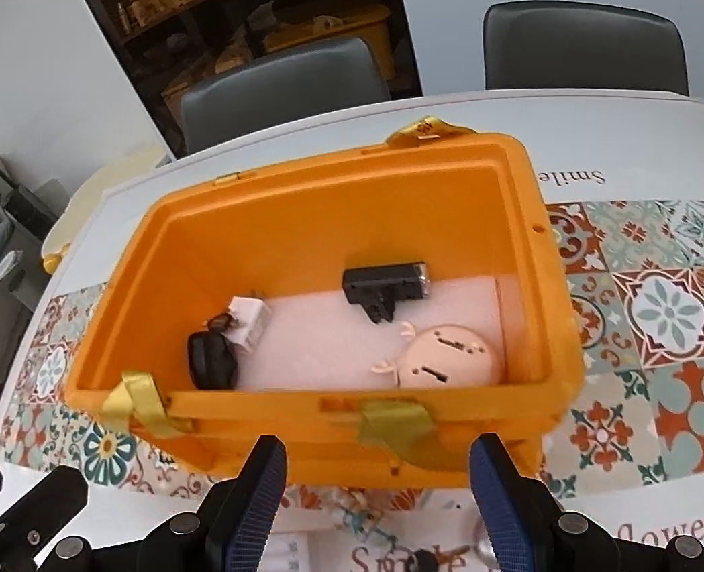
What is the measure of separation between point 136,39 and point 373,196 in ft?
4.14

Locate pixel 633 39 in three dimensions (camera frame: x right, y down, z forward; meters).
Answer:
(0.455, -0.439, 0.487)

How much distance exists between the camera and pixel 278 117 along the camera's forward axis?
26.73 inches

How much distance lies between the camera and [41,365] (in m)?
0.48

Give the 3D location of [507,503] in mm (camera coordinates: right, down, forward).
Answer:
(34, 47, 78)

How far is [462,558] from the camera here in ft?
0.73

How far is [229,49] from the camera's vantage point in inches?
45.91

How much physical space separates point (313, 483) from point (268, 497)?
195mm

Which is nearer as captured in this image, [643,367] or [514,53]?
[643,367]

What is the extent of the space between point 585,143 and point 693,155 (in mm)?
166

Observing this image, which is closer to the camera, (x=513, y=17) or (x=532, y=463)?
(x=532, y=463)

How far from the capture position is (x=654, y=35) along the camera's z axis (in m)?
0.47

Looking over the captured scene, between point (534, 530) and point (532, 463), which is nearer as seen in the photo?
point (534, 530)

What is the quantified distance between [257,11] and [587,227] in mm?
1313

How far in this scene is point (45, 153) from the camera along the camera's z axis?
155.9 cm

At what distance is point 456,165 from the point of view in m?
0.26

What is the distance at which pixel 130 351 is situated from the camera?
0.877 feet

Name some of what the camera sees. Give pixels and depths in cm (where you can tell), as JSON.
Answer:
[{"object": "key ring", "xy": [421, 564]}, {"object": "orange plastic bin", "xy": [305, 420], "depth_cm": 16.3}, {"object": "white adapter", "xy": [249, 323], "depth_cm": 35.9}, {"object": "black clip-like block", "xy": [385, 288], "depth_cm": 33.2}, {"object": "round beige toy", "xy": [449, 357], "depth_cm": 26.8}, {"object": "white battery charger", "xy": [298, 564], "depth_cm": 24.0}]
